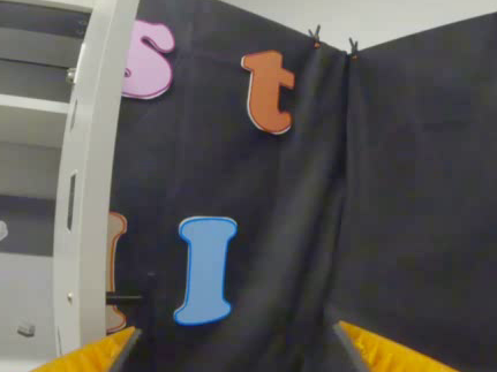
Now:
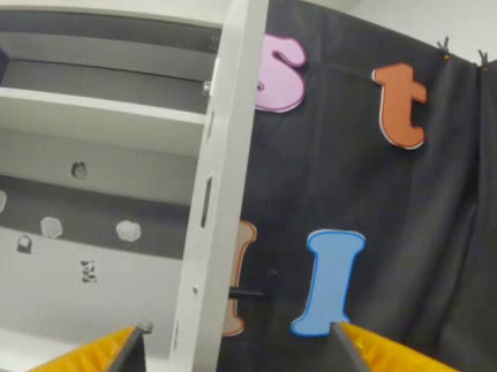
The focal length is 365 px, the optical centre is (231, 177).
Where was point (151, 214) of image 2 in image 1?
[16, 211]
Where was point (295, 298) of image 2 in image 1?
[174, 288]
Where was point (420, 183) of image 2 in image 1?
[288, 168]
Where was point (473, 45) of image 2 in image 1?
[343, 34]
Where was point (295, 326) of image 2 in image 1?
[178, 316]
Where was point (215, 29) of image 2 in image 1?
[83, 13]
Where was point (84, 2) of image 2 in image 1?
out of view
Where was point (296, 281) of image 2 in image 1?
[172, 271]
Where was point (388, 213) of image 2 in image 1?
[257, 198]
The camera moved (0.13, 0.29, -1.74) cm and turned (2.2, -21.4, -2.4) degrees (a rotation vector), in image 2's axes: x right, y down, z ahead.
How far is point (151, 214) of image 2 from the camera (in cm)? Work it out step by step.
In image 1: (16, 211)
Lens distortion: too large to triangulate
Depth by eye ≈ 71.7 cm
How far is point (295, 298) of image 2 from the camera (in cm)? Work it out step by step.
In image 1: (174, 288)
Lens distortion: too large to triangulate
Depth by eye ≈ 80.3 cm
